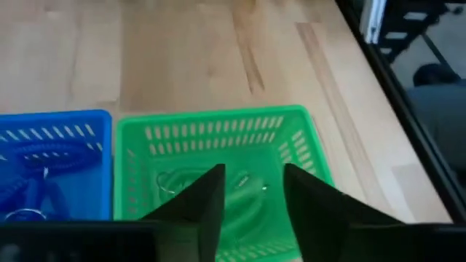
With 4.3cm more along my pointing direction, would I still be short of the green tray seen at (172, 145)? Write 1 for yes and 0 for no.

1

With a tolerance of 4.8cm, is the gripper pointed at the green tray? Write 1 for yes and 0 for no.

0

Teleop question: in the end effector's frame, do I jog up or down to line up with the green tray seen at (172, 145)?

down

